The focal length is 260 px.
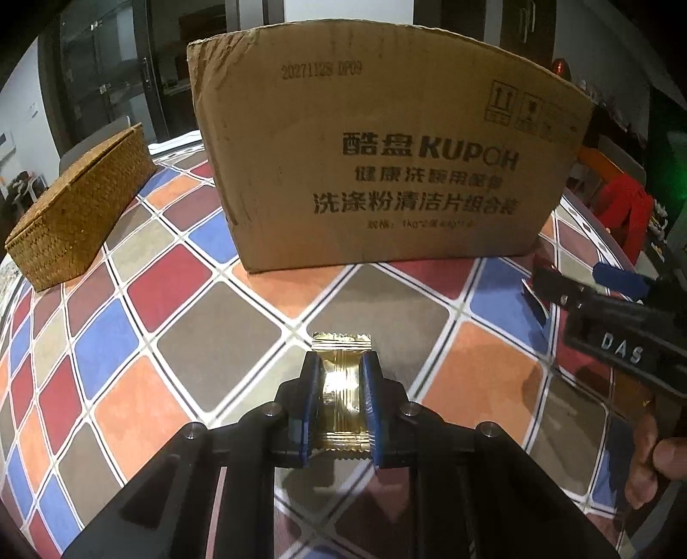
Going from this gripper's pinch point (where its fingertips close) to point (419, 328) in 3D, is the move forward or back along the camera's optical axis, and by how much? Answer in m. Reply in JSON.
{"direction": "forward", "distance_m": 0.021}

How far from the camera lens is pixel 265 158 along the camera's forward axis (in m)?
0.110

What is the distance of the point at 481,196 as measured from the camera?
138 millimetres

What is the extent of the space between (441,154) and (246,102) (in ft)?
0.316

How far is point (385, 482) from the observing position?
0.327 feet

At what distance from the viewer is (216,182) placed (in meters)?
0.118

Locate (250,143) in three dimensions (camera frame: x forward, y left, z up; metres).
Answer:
(0.102, 0.041, 0.068)

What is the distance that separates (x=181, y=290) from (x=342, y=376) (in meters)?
0.140

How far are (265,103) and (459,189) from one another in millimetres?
112

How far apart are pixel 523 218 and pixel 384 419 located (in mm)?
171

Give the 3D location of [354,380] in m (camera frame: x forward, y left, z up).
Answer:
(0.109, -0.006, -0.038)

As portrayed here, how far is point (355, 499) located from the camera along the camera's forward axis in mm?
95

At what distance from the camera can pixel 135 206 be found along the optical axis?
26.0 cm

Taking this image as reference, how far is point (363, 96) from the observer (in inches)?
3.54

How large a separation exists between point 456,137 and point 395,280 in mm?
100

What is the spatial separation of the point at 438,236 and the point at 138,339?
22.1 centimetres

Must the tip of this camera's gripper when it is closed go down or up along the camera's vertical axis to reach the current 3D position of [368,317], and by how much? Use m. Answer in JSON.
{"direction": "up", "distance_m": 0.020}

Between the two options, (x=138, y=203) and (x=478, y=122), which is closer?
(x=478, y=122)

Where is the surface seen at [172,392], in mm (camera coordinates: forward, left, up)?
(125, 99, -59)

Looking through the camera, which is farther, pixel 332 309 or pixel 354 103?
pixel 332 309

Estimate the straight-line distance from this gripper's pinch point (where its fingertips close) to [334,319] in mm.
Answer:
32

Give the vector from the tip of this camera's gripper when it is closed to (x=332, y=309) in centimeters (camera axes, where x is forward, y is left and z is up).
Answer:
(3.1, 0.5, 2.4)

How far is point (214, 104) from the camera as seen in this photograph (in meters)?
0.082

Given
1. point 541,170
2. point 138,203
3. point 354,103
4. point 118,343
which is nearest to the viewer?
point 354,103

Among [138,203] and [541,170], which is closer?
[541,170]

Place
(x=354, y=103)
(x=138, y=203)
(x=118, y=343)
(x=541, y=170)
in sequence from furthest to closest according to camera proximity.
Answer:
(x=138, y=203), (x=118, y=343), (x=541, y=170), (x=354, y=103)

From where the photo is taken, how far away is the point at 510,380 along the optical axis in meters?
0.128
